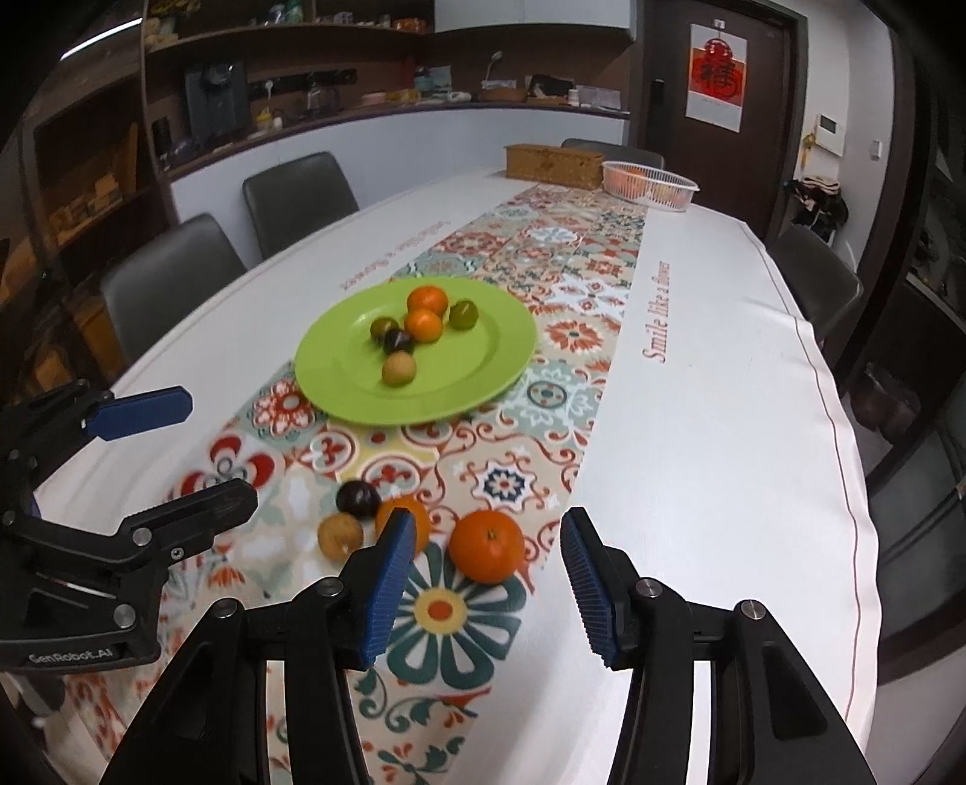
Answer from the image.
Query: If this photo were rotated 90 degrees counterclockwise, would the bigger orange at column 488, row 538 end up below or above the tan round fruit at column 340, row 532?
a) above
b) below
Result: a
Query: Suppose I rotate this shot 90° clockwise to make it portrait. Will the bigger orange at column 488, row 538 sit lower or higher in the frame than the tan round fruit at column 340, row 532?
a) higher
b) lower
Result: b
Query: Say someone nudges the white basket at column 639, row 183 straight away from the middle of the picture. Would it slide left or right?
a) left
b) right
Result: b
